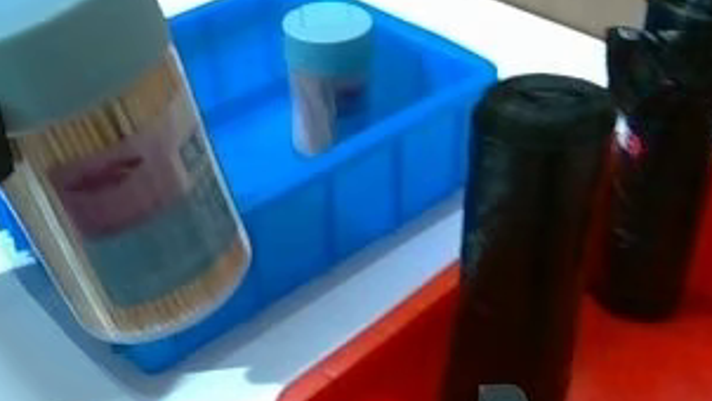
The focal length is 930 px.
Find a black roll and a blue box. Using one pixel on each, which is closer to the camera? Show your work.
Black roll: pixel (541, 128), depth ≈ 27.4 cm
Blue box: pixel (310, 211), depth ≈ 43.2 cm
Depths: 27.4 < 43.2
Answer: black roll
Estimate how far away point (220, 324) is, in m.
0.427
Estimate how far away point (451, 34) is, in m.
0.677
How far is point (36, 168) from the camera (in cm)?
18.7
